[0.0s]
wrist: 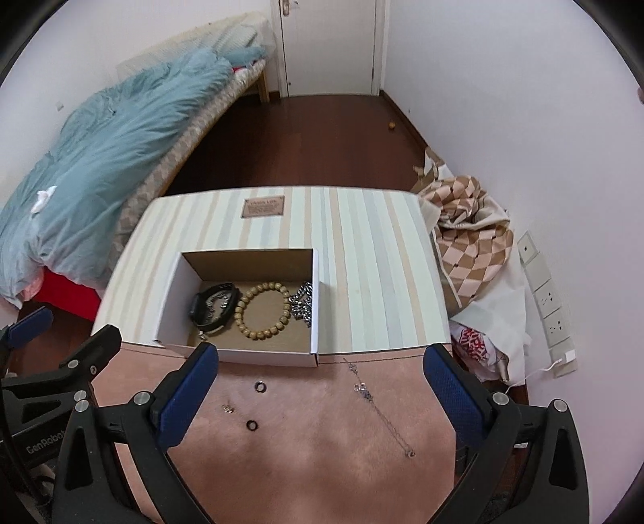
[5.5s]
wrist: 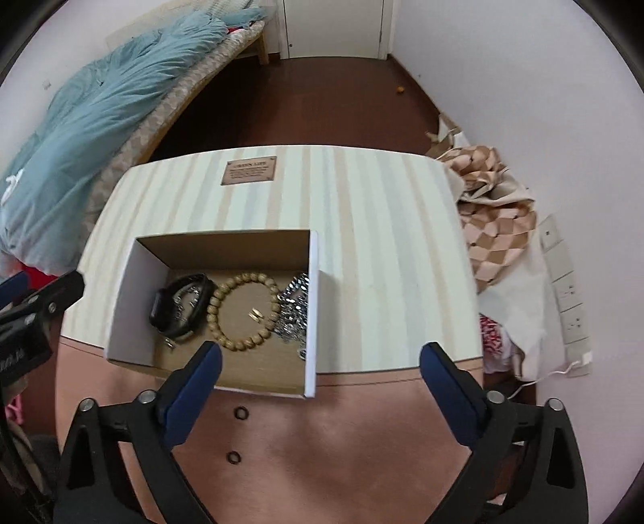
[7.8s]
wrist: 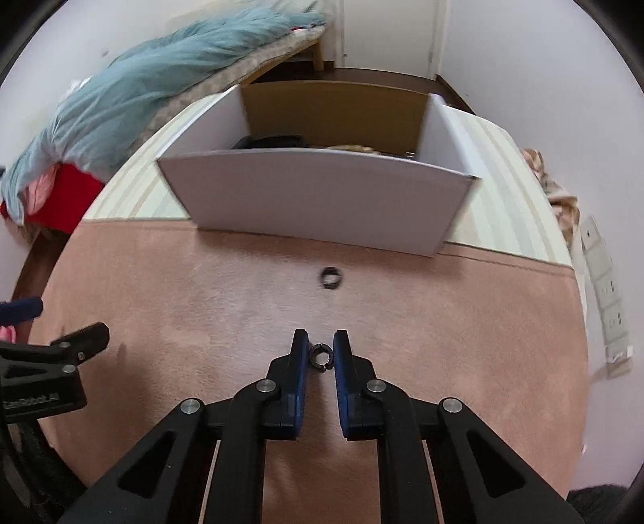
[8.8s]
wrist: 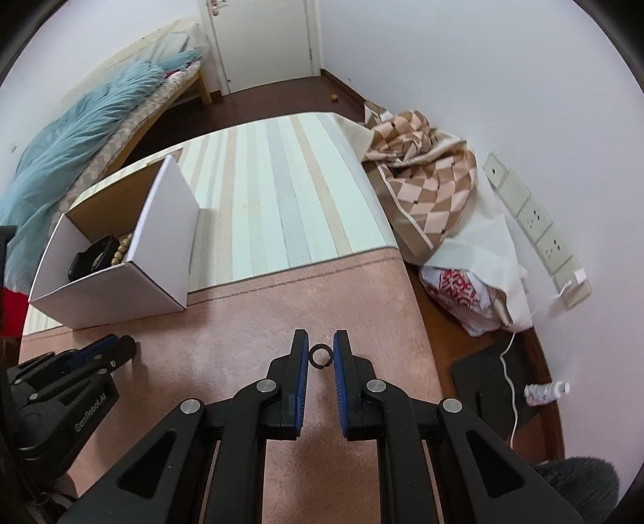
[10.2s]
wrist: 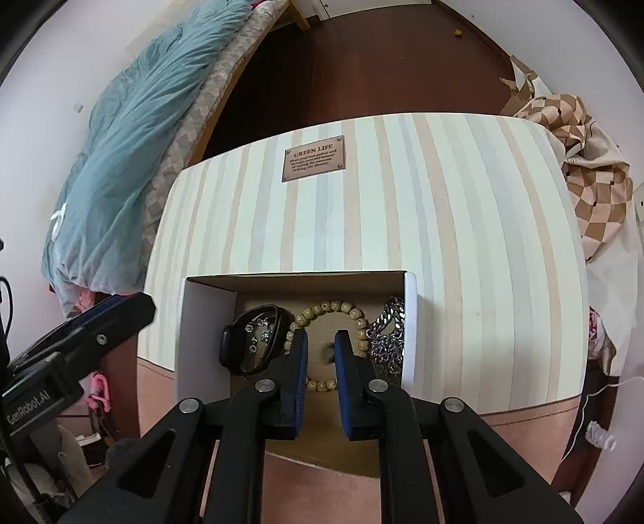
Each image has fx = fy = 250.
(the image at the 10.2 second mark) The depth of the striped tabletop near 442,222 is 18.8 cm.
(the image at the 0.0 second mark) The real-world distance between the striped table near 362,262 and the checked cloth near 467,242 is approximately 51.6 cm.
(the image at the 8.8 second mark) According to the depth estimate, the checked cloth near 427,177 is 58.7 cm from the camera.
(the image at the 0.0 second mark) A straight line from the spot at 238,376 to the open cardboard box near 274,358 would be 7.4 cm long.
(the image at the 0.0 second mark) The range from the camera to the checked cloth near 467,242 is 67.1 cm.
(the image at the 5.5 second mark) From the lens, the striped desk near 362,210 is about 27.9 cm away.
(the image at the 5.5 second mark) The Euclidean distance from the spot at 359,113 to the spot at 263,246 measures 124.5 cm.
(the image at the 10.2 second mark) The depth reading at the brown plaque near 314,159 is 25.3 cm.
